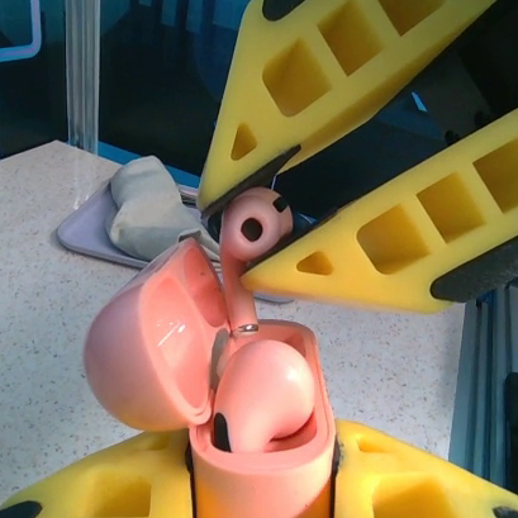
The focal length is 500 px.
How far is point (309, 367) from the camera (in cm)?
8.5
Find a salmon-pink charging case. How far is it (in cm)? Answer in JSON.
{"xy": [262, 505], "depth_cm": 6.7}
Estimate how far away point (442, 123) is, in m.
0.142
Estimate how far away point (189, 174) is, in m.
0.847
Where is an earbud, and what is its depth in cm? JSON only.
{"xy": [265, 394], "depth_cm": 7.2}
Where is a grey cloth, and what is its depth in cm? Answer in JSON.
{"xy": [152, 219], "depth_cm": 62.5}
